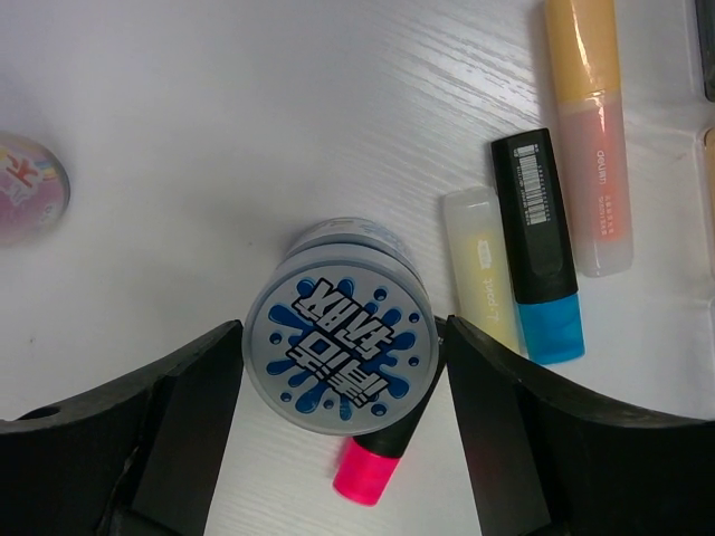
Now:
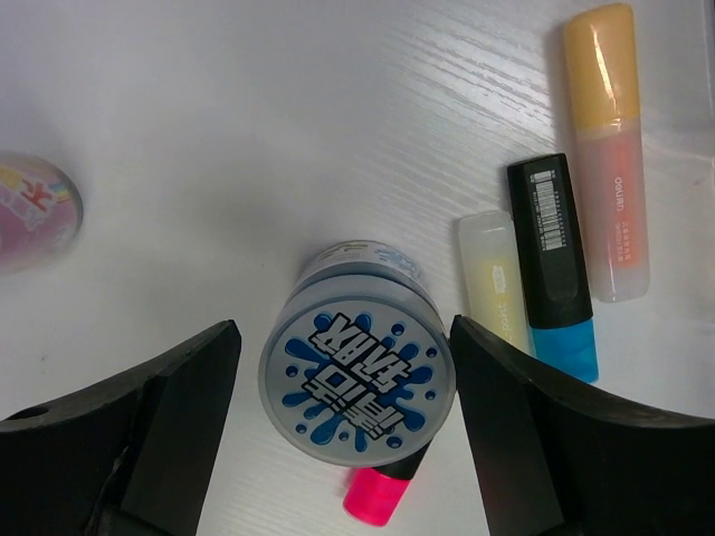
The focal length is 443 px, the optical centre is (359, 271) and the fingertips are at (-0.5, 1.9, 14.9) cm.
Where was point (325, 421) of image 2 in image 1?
[310, 389]
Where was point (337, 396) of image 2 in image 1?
[322, 364]
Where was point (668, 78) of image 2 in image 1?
[649, 54]
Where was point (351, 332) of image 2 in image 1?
[334, 297]
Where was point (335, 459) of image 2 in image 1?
[321, 428]
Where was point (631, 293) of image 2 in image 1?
[616, 267]
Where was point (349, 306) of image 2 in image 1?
[331, 271]
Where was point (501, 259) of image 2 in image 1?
[486, 234]
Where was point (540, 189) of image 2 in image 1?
[523, 163]
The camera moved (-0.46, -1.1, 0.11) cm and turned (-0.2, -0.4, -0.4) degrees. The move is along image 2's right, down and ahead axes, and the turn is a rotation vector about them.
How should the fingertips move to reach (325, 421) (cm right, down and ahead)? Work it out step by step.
In image 1: (310, 389)
Lens distortion: small
With the camera's turn undone = (310, 389) rotated by (0.2, 0.4, 0.4) degrees = (312, 387)
Disparity in y = 387 - 421 = -34 px
Pixels from centre = 387 - 271 = 116 px
Depth = (focal length * move down - pixels from centre * move ahead) / disparity = (443 * (-1.1) - 116 * 0.11) / (-34) = (-487.3 - 12.76) / (-34) = -500.06 / (-34) = 14.7 cm
Right of the camera = (x - centre x) * depth / focal length = (325 - 359) * 14.7 / 443 = -1.1 cm
Down from the camera = (y - centre y) * depth / focal length = (421 - 271) * 14.7 / 443 = 5.0 cm
Offset = (right, down, depth) - fingertips = (-1.1, 5.0, 14.7) - (-0.5, 1.9, 14.9) = (-0.6, 3.1, -0.2) cm
Would the fingertips close on that exact spot? no
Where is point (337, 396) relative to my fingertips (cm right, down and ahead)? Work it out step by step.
In image 1: (322, 364)
Lens distortion: small
With the camera's turn undone = (322, 364) rotated by (0.2, 0.4, 0.4) degrees = (324, 362)
Disparity in y = 362 - 396 = -34 px
Pixels from centre = 362 - 271 = 91 px
Depth = (focal length * move down - pixels from centre * move ahead) / disparity = (443 * (-1.1) - 91 * 0.11) / (-34) = (-487.3 - 10.01) / (-34) = -497.31 / (-34) = 14.6 cm
Right of the camera = (x - centre x) * depth / focal length = (337 - 359) * 14.6 / 443 = -0.7 cm
Down from the camera = (y - centre y) * depth / focal length = (396 - 271) * 14.6 / 443 = 4.1 cm
Offset = (right, down, depth) - fingertips = (-0.7, 4.1, 14.6) - (-0.5, 1.9, 14.9) = (-0.2, 2.2, -0.3) cm
Would the fingertips close on that exact spot? maybe
